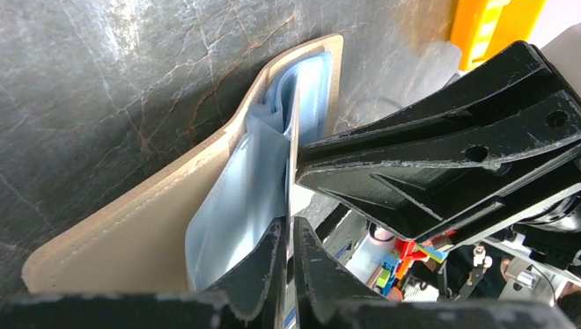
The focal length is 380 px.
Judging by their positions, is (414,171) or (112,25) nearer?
(112,25)

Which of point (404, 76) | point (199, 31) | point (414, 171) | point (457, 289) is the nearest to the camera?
point (199, 31)

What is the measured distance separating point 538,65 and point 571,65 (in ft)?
0.07

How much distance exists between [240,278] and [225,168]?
0.198ft

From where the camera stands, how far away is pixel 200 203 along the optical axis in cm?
13.8

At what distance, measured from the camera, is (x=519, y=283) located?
3.289 ft

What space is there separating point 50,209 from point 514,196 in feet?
0.63

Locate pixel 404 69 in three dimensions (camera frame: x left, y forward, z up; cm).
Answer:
(-9.9, 33.1, 8.3)

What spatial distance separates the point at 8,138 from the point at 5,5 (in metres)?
0.03

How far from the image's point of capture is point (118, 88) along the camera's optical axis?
96mm

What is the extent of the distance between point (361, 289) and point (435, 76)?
444 mm

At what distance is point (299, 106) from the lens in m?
0.17

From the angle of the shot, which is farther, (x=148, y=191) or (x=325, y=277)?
(x=148, y=191)

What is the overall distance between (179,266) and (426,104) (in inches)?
5.28

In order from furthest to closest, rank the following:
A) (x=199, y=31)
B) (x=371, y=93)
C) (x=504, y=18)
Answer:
(x=504, y=18) > (x=371, y=93) > (x=199, y=31)

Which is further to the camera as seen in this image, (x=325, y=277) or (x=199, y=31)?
(x=199, y=31)

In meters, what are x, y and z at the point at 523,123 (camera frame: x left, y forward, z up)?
(-0.099, 0.160, 0.017)

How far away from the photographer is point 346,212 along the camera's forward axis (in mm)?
372

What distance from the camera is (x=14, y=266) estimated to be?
91 mm

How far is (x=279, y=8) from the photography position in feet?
0.46

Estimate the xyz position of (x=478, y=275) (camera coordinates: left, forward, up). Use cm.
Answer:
(-72.2, 143.4, -42.8)

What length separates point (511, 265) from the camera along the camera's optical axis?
0.98 metres

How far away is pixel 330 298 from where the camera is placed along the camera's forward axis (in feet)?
0.24
